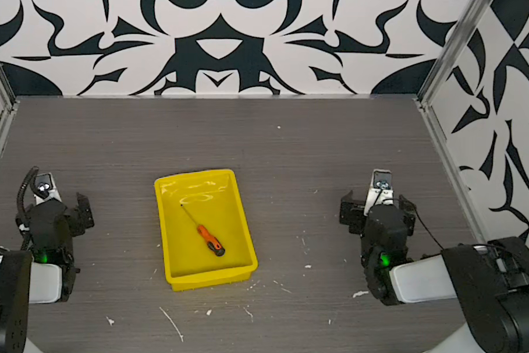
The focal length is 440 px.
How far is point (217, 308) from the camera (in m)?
0.87
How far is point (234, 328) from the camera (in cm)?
84.5
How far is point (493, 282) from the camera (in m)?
0.49
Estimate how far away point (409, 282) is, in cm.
66.1
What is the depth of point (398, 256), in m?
0.75
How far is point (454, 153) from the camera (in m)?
1.17
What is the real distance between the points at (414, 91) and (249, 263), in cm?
77.9
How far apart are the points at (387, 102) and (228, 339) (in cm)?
79.5
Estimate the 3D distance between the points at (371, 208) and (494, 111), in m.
0.48
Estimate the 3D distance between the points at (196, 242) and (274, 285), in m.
0.19
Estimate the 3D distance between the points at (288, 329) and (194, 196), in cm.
34.2
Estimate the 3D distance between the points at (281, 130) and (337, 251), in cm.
36.4
